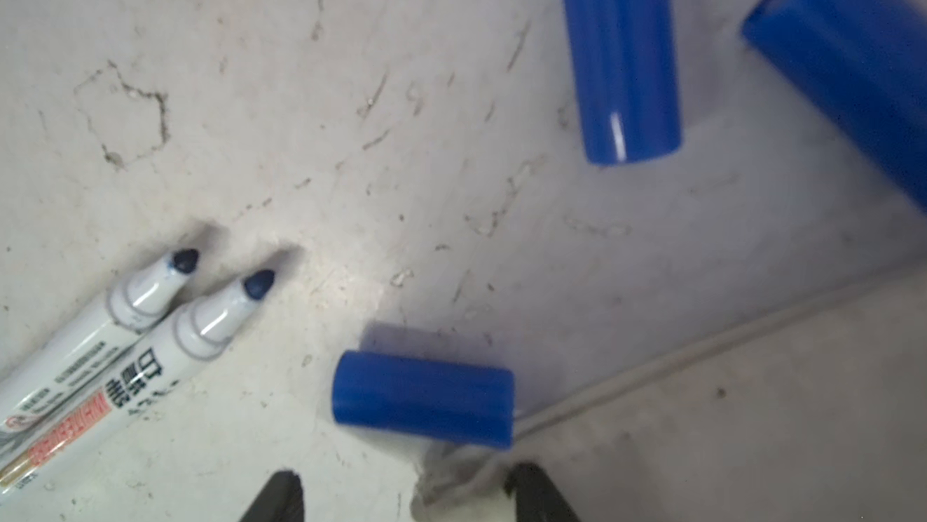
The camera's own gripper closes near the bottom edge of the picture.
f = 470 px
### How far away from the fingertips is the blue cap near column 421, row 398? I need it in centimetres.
2.1 centimetres

